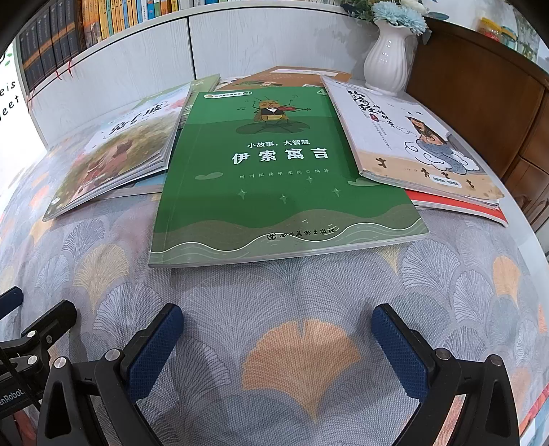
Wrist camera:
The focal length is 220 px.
What depth does the camera see the point at (x=353, y=324) at? Report lengths in inches. Return JSON.
Answer:
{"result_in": 3.6}
What depth does the camera see the point at (x=260, y=136) at? Report lengths in inches. Return JSON.
Answer:
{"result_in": 6.2}
What depth does the camera see the point at (x=265, y=375) at? Report lengths in inches. Return JSON.
Answer:
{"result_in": 3.1}
What depth does the camera see the point at (x=192, y=405) at? Report lengths in inches. Return JSON.
Answer:
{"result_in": 2.7}
What depth does the camera see the point at (x=197, y=323) at? Report lengths in inches. Return JSON.
Answer:
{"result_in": 3.6}
What depth does the camera see the point at (x=427, y=200) at? Report lengths in inches. Return JSON.
Answer:
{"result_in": 5.0}
